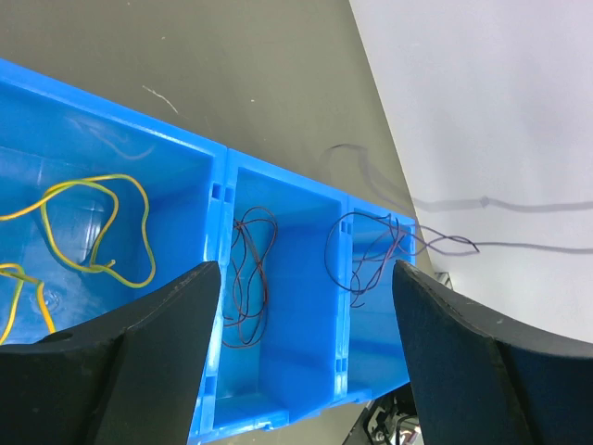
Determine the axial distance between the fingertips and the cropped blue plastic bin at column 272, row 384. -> Estimated 0.035 m.
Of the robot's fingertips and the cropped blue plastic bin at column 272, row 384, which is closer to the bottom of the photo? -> The cropped blue plastic bin at column 272, row 384 is closer to the bottom edge than the robot's fingertips.
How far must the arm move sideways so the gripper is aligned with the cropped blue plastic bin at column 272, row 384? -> Looks like 0.032 m left.
